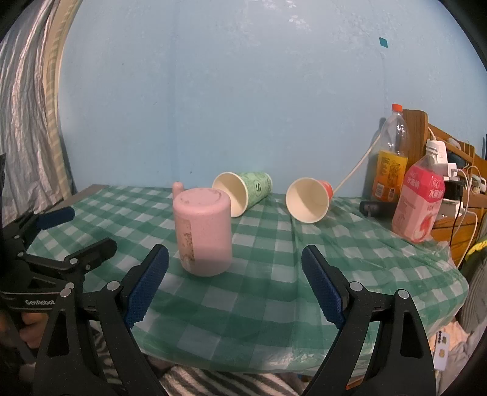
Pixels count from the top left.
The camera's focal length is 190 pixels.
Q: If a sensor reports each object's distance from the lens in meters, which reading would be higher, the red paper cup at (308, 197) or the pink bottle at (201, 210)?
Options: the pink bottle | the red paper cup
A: the red paper cup
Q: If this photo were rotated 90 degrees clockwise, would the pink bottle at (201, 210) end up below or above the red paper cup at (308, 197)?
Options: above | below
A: above
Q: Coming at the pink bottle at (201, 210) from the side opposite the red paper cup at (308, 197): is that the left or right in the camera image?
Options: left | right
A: left
